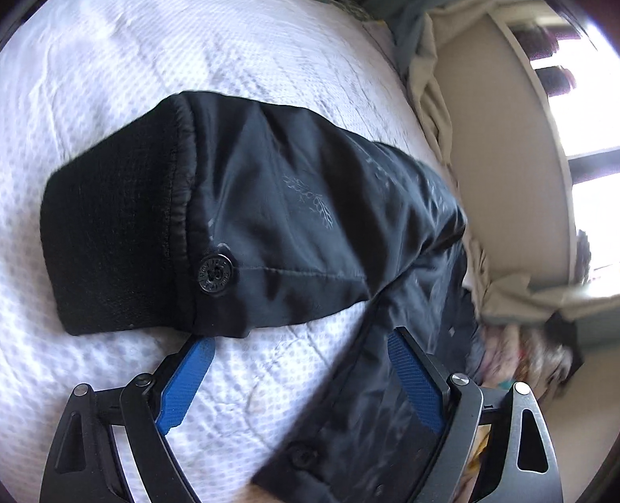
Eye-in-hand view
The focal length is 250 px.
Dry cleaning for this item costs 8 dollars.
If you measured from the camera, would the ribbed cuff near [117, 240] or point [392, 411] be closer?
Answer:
The ribbed cuff near [117, 240].
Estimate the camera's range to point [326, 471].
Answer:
0.100 m.
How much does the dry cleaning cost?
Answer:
8 dollars
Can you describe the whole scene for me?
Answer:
A dark jacket is spread on a white, textured bedcover, with one sleeve stretching across the view and ending in a ribbed cuff beside a button. Two black gripper fingers with blue inner pads reach in from the bottom edge. Behind it are a pale curved panel, draped beige cloth, some patterned fabric and a bright window.
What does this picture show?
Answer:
A black jacket with a ribbed cuff lies on a white textured cover, seen from just above a gripper with blue pads.
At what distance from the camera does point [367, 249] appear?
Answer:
0.155 m.
